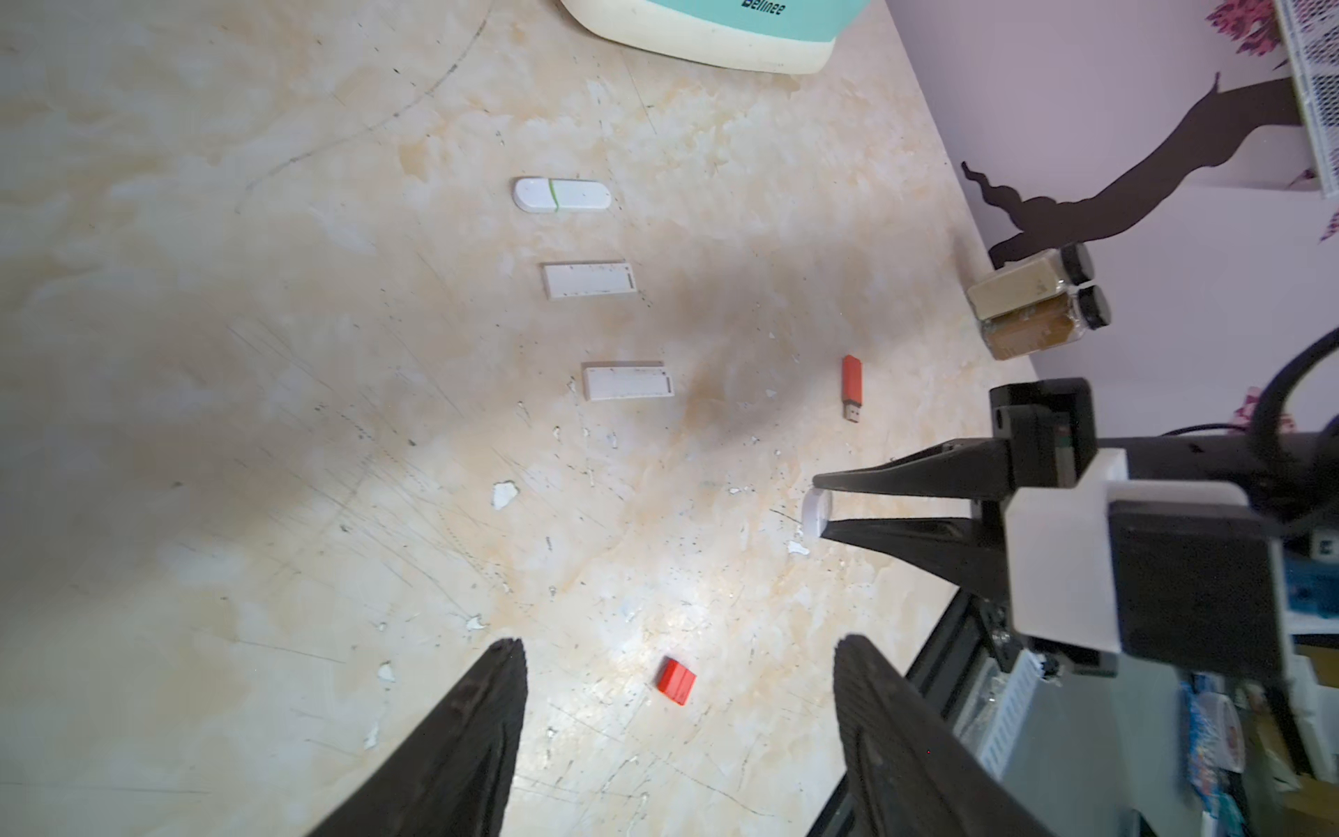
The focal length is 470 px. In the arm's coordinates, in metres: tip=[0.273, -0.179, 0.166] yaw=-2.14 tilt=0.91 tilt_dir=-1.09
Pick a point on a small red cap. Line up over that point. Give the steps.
Small red cap: pixel (676, 678)
Where the gripper would land: (500, 600)
Gap right in the picture: about 0.094 m
Gap up in the picture: about -0.042 m
Picture right, in the arm's axes = (cos(yaw), sin(yaw)) = (cos(-2.14), sin(-2.14)) = (-0.539, -0.842)
Picture up, in the arm's axes = (-sin(yaw), cos(yaw)) = (0.842, -0.539)
Move = gap right * picture right + gap up * picture up = 0.094 * (-0.539, -0.842) + (-0.042) * (0.842, -0.539) = (-0.086, -0.057) m
Target = tip + move = (0.273, -0.179) + (-0.086, -0.057) = (0.187, -0.236) m
Length of the move = sqrt((-0.086)^2 + (-0.057)^2) = 0.103 m
Already lined up (within 0.02 m)? 0.103 >= 0.02, so no
